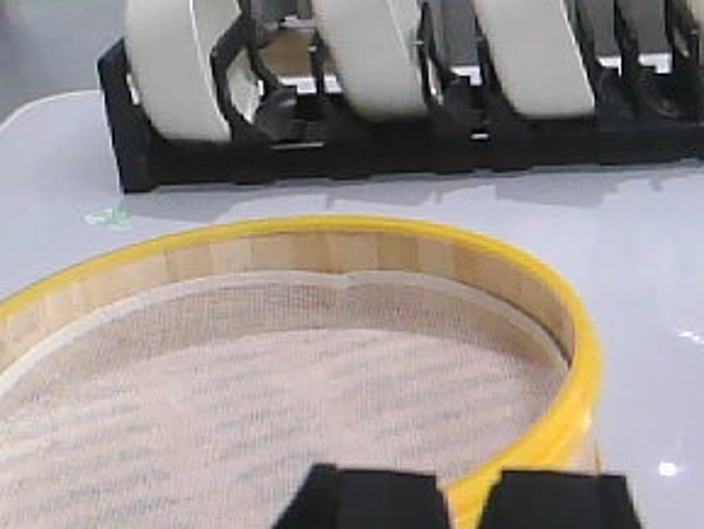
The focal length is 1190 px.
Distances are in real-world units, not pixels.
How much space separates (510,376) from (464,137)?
11.02 inches

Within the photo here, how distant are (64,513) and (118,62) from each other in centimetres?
36.2

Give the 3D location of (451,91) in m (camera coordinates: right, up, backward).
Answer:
(0.063, 0.109, -0.749)

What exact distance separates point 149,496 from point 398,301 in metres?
0.136

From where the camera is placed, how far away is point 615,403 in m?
0.463

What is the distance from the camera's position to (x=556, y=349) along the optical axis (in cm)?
41.7

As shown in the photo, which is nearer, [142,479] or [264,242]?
[142,479]

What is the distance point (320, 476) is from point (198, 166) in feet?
2.013

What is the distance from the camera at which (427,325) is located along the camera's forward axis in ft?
1.560

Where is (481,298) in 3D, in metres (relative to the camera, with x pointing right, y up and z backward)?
(0.050, -0.013, -0.462)

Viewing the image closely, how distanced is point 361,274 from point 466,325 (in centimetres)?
5.4

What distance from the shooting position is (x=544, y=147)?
683mm

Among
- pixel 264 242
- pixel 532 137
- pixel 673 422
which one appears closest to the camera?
pixel 673 422

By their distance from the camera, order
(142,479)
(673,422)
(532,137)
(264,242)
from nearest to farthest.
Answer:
(142,479) → (673,422) → (264,242) → (532,137)

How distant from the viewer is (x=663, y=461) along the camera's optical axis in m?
0.423

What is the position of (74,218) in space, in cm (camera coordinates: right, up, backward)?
(-15.6, 2.6, -69.5)

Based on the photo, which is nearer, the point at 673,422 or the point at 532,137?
the point at 673,422

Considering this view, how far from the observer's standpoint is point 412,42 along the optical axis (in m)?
0.717

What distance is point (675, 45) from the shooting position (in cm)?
73.0

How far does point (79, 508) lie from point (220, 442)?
0.053m

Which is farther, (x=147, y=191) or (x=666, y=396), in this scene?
(x=147, y=191)

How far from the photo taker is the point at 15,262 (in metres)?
0.648

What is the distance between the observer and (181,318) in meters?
0.493
